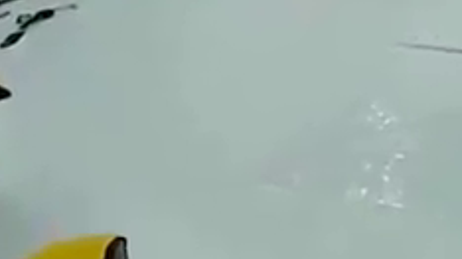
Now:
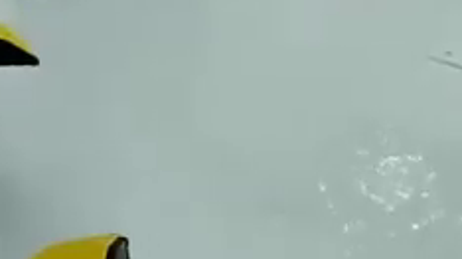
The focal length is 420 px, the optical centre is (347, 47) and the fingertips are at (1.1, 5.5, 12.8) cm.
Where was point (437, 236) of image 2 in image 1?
[429, 204]
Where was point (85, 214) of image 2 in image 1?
[87, 226]
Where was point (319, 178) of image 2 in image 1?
[309, 165]
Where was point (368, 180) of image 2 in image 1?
[354, 161]
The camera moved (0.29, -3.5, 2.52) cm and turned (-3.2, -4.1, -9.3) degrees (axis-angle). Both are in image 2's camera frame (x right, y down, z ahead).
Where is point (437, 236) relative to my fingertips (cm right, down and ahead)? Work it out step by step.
Match in image 1: (429, 204)
Lens distortion: too large to triangulate
Estimated depth ≈ 28.3 cm
Right of the camera ≈ 6.6 cm
Down from the camera ≈ 13.9 cm
From the fingertips = (right, down, depth) − fingertips = (6.6, 13.9, 28.3) − (1.1, 5.5, 12.8) = (5.5, 8.4, 15.5) cm
Would the fingertips close on that exact spot? no
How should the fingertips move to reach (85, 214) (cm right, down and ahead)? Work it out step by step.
Match in image 1: (87, 226)
Lens distortion: too large to triangulate
Estimated depth ≈ 25.1 cm
Right of the camera ≈ -19.5 cm
Down from the camera ≈ 12.4 cm
From the fingertips = (right, down, depth) − fingertips = (-19.5, 12.4, 25.1) − (1.1, 5.5, 12.8) = (-20.6, 6.9, 12.3) cm
Would the fingertips close on that exact spot? no
